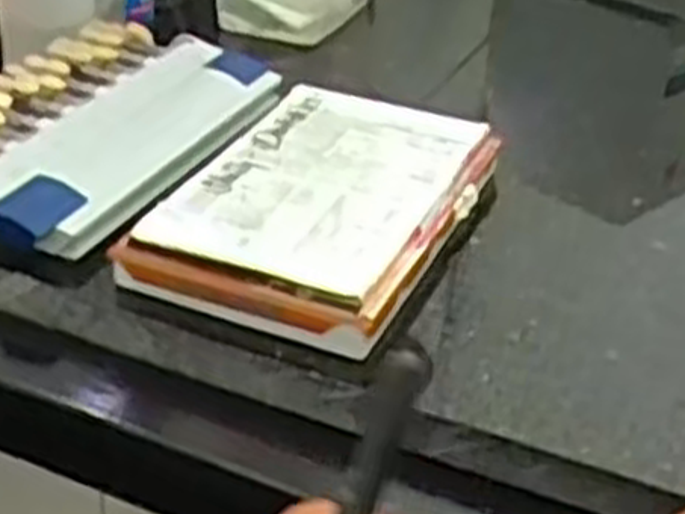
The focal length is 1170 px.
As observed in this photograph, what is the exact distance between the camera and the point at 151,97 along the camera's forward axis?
509mm

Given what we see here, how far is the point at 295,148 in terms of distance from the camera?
1.497ft

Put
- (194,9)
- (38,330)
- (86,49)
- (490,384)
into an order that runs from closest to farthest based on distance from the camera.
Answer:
(490,384)
(38,330)
(86,49)
(194,9)

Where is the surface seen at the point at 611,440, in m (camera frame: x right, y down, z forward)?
(0.079, 0.054, 0.352)

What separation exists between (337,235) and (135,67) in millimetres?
168

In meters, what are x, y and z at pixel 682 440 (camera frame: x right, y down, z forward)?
(0.100, 0.054, 0.355)

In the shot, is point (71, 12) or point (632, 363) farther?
point (71, 12)

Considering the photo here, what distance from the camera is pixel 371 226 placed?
1.339ft

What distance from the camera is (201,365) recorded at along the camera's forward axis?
0.39m

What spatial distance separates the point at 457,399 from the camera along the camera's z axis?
36.3 cm

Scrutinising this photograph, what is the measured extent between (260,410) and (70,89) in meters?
0.18

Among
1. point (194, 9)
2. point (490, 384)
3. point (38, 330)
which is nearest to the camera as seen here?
point (490, 384)

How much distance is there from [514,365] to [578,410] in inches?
1.07

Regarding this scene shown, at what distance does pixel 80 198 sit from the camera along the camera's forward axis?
42.8 cm

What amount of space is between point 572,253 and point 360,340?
108 mm

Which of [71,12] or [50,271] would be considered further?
[71,12]

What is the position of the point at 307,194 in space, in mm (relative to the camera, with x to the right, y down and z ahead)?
(-13, -23, 422)

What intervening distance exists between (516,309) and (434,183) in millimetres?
64

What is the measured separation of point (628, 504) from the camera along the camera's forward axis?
0.34m

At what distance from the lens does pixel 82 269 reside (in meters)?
0.42

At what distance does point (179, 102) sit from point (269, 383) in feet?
0.58

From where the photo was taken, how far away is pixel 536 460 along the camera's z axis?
0.35 meters

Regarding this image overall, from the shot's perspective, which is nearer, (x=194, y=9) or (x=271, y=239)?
(x=271, y=239)
